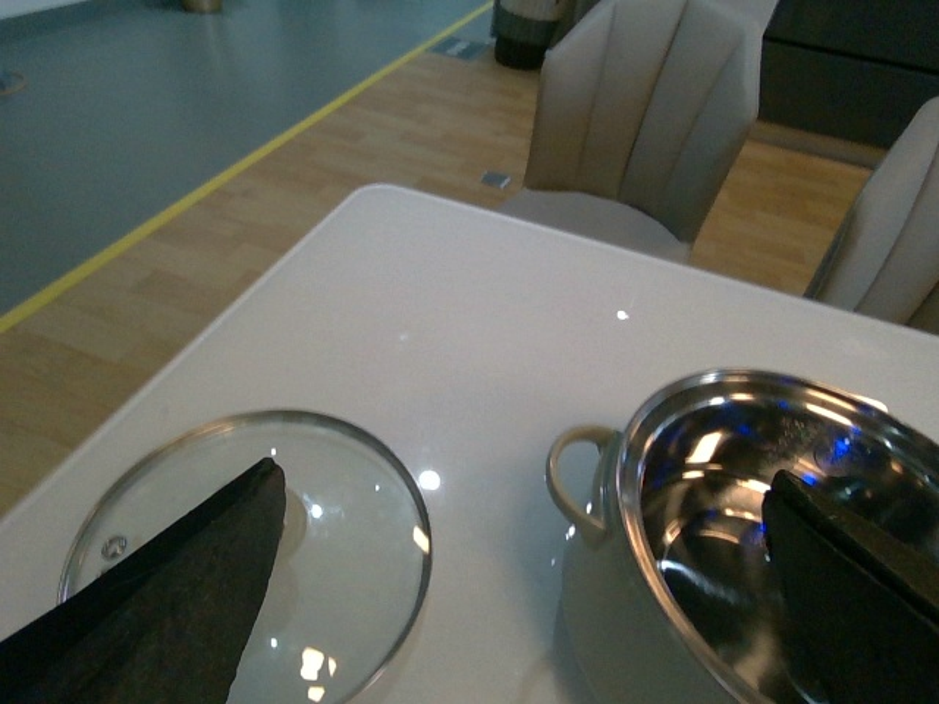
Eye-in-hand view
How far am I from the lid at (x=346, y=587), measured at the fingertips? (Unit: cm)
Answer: The separation between the fingertips and the lid at (x=346, y=587) measures 32.6 centimetres.
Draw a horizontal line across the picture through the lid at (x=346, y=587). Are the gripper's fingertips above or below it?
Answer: The gripper's fingertips appear above the lid at (x=346, y=587) in the picture.
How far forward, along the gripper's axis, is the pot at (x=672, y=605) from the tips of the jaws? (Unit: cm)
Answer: The pot at (x=672, y=605) lies ahead of the gripper tips, along the gripper axis, by 9.9 centimetres.
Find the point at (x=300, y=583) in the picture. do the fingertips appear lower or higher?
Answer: The fingertips are higher in the picture.
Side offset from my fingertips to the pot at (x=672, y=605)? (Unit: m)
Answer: The arm's lateral step to align the jaws with the pot at (x=672, y=605) is 0.086 metres to the right.
